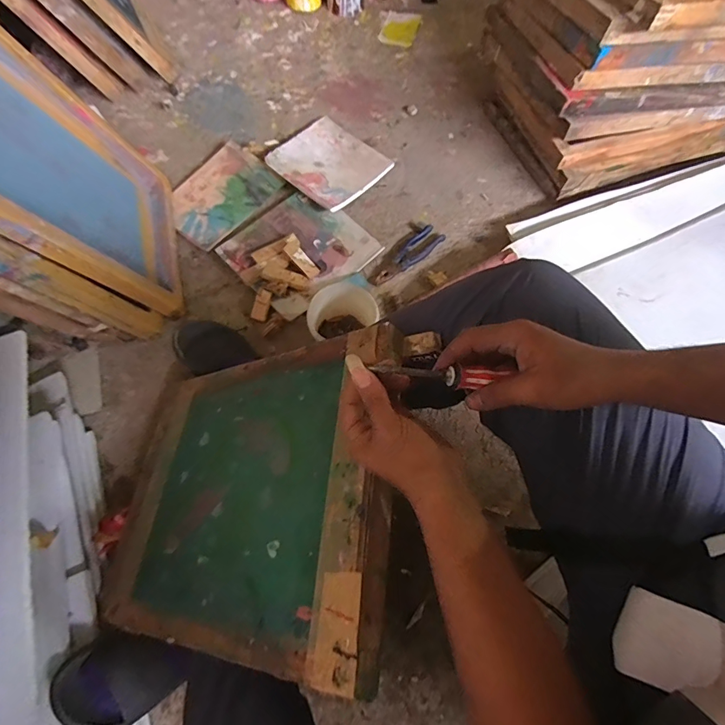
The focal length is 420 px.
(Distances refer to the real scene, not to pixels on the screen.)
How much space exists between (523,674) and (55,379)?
2.671 feet

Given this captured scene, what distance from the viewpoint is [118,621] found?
551mm

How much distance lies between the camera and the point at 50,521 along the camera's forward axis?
61.1 centimetres

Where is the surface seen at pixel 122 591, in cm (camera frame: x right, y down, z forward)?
(-32.8, 31.3, 57.7)

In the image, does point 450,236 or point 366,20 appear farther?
point 366,20

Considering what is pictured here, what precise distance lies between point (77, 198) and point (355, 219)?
52.0 centimetres

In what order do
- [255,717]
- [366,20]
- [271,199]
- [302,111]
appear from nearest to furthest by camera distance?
1. [255,717]
2. [271,199]
3. [302,111]
4. [366,20]

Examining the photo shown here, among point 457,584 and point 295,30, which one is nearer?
point 457,584

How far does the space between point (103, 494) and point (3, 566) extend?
229mm

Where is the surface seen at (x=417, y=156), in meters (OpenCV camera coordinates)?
(0.134, -0.499, 1.019)

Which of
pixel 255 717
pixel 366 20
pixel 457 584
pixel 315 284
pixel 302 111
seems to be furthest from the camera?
pixel 366 20

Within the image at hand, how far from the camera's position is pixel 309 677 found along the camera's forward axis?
0.38m

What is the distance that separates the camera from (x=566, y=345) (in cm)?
34.2

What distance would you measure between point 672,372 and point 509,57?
2.949 ft

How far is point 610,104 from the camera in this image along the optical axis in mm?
805

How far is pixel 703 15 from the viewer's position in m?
0.69

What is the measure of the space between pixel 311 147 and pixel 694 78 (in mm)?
786

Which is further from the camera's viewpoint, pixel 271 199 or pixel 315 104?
pixel 315 104

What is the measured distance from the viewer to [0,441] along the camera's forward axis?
1.804ft

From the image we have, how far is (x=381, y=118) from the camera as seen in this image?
1051 mm

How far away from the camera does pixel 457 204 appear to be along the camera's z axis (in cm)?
96.8

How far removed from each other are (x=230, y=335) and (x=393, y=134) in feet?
2.16

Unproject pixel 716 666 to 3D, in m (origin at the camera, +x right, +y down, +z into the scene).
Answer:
(0.248, 0.213, 0.295)
